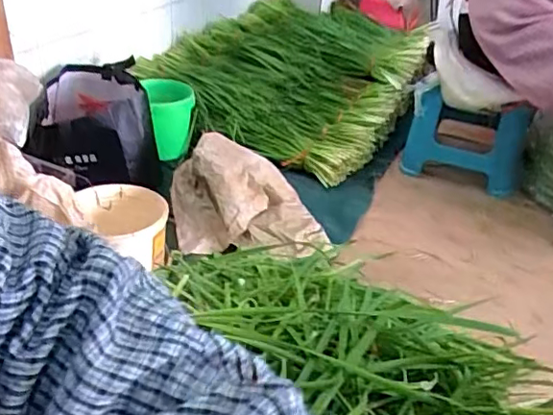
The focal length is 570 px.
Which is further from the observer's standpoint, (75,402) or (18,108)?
(18,108)

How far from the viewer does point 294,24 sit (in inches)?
55.16

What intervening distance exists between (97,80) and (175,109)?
0.207 m

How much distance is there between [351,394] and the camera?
0.495 meters

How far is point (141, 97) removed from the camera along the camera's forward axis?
1368 millimetres

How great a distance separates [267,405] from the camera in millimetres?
244

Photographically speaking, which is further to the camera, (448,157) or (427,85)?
(448,157)

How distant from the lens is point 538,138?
4.752ft

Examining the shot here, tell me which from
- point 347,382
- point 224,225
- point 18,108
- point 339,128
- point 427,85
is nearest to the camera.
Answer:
point 347,382

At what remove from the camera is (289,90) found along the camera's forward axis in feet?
5.182

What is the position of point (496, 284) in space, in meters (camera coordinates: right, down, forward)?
(0.485, 0.171, 1.298)

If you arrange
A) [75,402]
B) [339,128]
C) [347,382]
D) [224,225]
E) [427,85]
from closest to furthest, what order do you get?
[75,402], [347,382], [224,225], [427,85], [339,128]

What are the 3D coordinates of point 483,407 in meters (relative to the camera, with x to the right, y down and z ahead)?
(0.182, 0.177, 0.518)

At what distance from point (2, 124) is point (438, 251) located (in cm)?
96.1

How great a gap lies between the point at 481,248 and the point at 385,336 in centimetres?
89.3

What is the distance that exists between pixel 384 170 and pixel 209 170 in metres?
0.513

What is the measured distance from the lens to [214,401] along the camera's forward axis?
255 mm

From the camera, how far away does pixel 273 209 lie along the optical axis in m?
1.285

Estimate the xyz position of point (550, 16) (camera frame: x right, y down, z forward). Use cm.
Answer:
(55.5, -38.7, 120.1)

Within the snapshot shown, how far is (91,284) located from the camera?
26.5cm

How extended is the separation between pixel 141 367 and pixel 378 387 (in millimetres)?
301

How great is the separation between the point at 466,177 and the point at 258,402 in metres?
1.440

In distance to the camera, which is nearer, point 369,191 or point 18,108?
point 18,108
